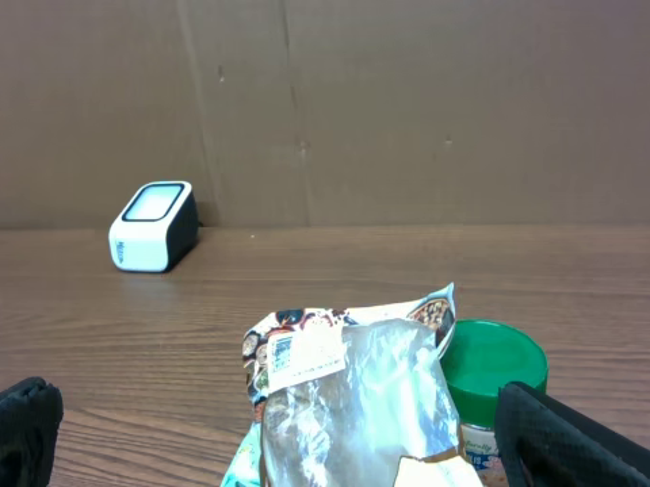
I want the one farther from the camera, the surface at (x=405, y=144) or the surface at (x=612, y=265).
the surface at (x=405, y=144)
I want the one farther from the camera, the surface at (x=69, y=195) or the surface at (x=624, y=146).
the surface at (x=69, y=195)
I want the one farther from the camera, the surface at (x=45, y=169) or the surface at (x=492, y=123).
the surface at (x=45, y=169)
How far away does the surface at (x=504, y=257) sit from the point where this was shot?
524 mm
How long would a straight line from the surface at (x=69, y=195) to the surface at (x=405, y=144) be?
586 mm
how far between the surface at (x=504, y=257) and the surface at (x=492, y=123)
168 mm
